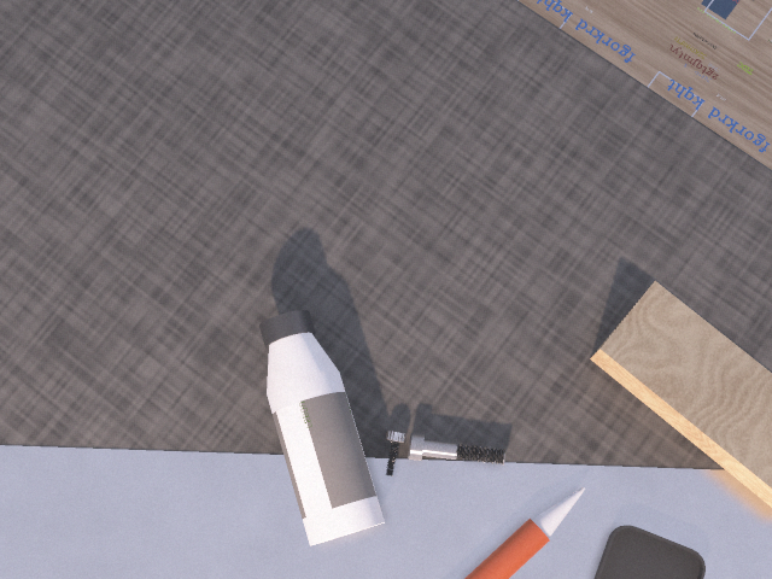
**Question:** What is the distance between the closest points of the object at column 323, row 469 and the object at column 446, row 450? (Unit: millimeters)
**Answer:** 24

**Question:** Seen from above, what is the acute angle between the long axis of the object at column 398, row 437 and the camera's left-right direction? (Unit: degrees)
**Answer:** 80

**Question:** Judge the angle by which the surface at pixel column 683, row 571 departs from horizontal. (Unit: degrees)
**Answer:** 0

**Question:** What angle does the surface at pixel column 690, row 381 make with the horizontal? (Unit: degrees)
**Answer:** 32

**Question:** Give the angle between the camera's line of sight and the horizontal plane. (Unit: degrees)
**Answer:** 78

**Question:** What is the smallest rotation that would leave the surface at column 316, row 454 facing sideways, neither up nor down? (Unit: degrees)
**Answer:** 84

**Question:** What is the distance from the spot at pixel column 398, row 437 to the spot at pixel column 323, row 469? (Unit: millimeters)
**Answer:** 54

